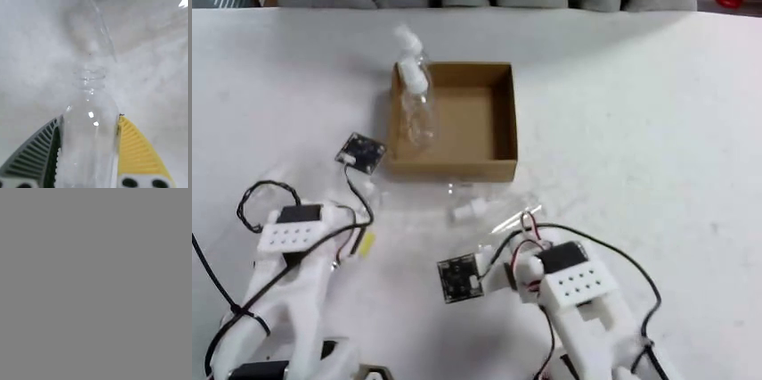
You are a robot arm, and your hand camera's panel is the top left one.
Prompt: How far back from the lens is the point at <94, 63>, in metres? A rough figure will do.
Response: About 0.14 m from the camera.

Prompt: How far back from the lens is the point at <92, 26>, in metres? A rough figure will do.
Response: About 0.14 m from the camera.

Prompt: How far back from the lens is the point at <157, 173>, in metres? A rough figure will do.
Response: About 0.09 m from the camera.

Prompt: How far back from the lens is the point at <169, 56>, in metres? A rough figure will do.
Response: About 0.14 m from the camera.

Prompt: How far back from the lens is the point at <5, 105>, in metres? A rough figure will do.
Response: About 0.16 m from the camera.

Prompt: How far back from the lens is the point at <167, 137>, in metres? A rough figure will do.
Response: About 0.15 m from the camera.

